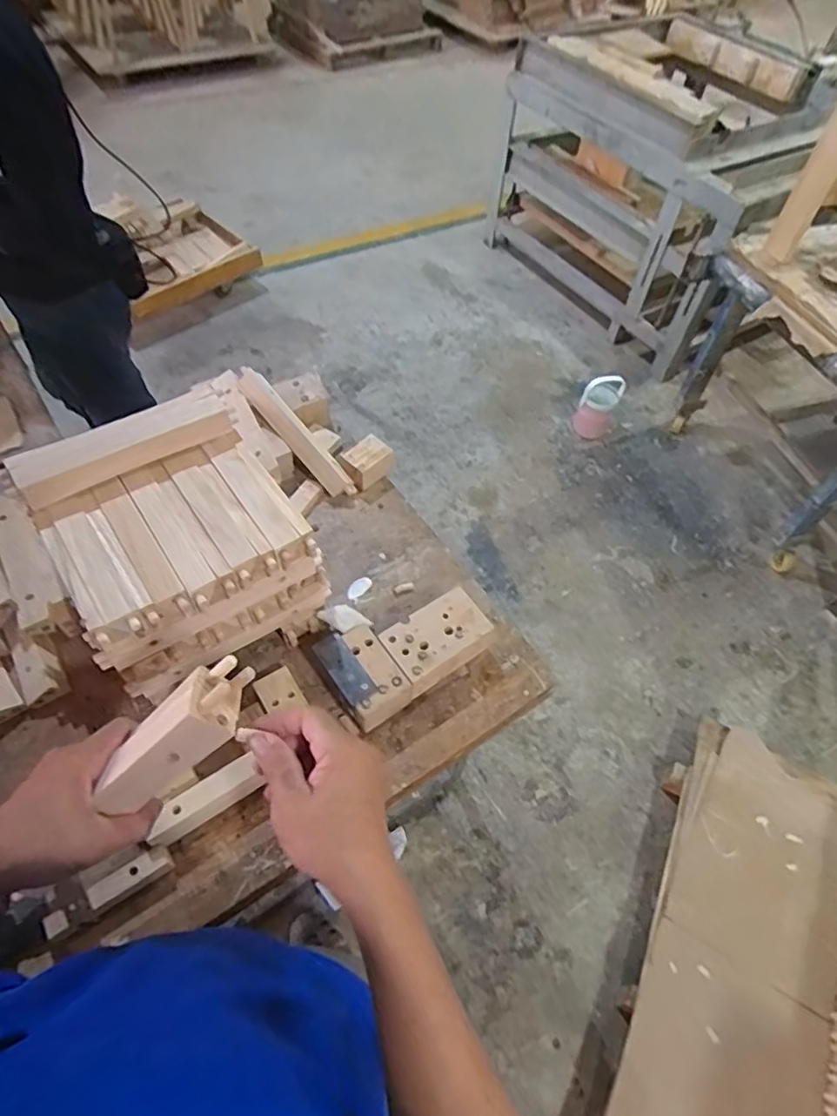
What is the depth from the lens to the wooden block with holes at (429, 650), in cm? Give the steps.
Edge pixels: (398, 666), (485, 614)
Actual size across the line of sight: about 13.8 cm
Size in pixels = sqrt((485 - 398)^2 + (666 - 614)^2) = 101 px
Focal length: about 590 px
Distance = focal length * actual size / size in pixels = 590 * 13.8 / 101 = 80.6 cm
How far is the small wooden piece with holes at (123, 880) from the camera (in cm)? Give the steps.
Edge pixels: (87, 905), (169, 853)
Actual size across the line of sight: about 10.4 cm
Size in pixels = sqrt((169 - 87)^2 + (905 - 853)^2) = 97 px
Distance = focal length * actual size / size in pixels = 590 * 10.4 / 97 = 63.3 cm
